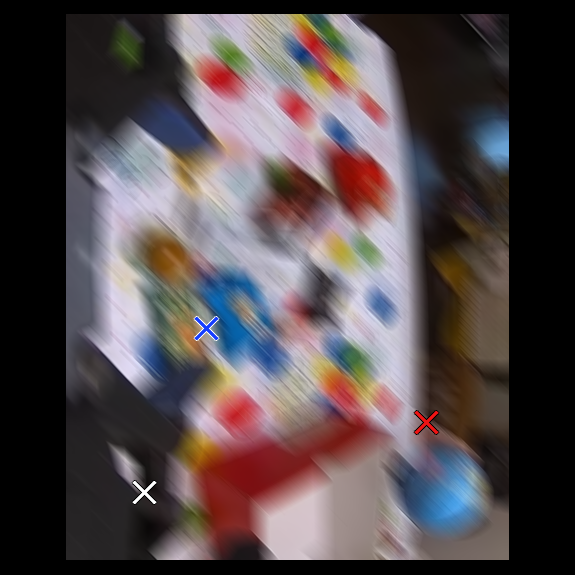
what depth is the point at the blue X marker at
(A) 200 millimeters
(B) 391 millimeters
B
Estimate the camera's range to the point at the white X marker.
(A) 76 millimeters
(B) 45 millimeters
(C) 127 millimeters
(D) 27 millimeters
A
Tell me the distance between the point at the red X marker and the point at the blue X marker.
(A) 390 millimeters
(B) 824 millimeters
B
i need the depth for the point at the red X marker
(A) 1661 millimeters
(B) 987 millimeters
B
